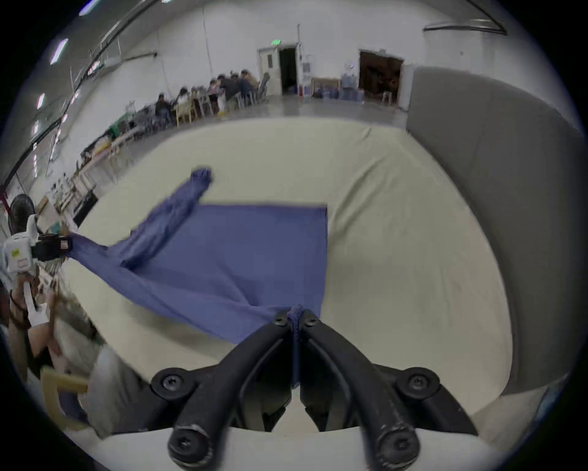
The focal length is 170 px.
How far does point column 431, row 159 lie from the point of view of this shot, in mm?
Looks like 622 mm.
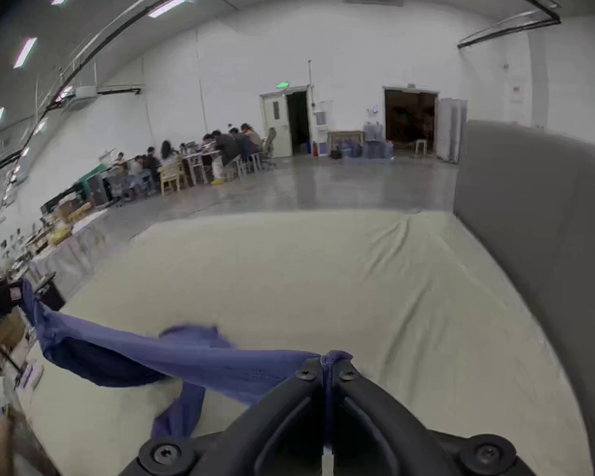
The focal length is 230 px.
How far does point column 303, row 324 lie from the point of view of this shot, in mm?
Looks like 550 mm.
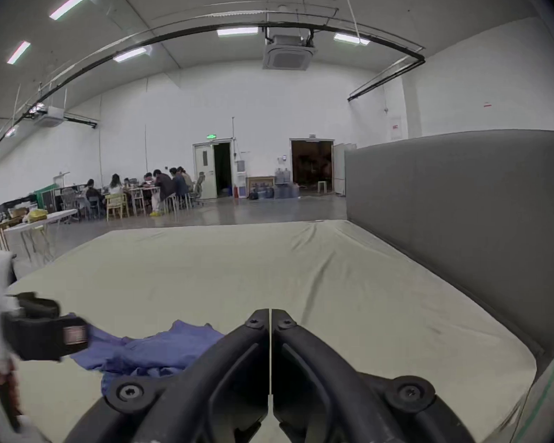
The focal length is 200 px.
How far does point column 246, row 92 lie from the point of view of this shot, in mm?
Looks like 6249 mm.
